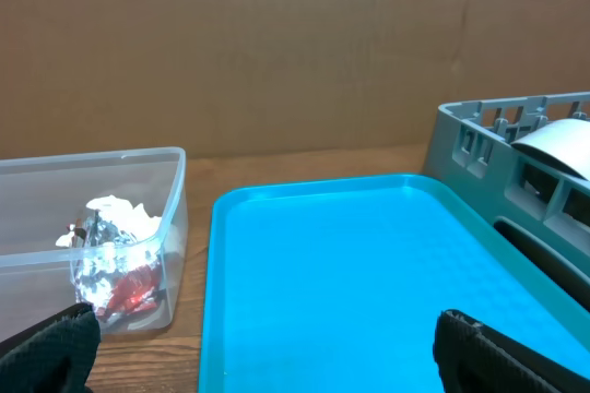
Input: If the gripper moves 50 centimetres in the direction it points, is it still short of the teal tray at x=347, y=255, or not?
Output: no
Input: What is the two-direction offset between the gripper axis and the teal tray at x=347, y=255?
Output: 8.3 centimetres to the right / 14.5 centimetres down
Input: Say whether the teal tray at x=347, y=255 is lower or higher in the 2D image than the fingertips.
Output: higher
